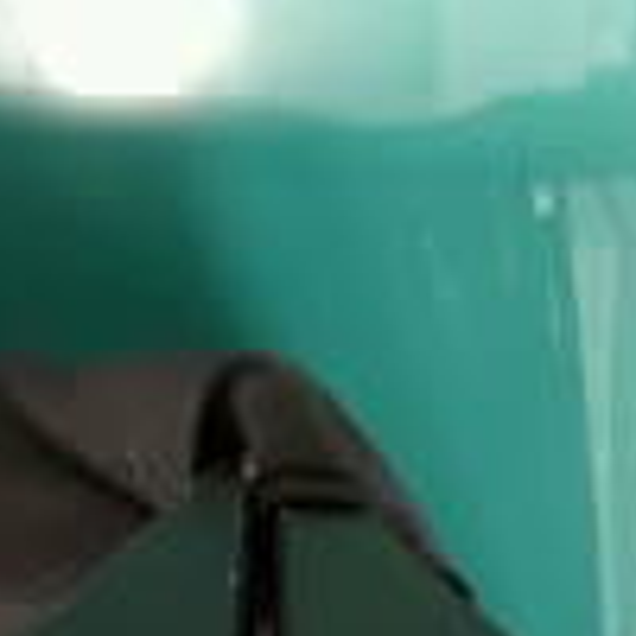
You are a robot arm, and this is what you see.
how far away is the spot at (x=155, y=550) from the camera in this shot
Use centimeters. 13.4
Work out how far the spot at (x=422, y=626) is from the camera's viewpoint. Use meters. 0.119
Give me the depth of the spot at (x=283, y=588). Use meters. 0.131
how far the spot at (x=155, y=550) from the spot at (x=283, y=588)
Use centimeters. 1.3
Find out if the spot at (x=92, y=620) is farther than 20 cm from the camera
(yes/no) no
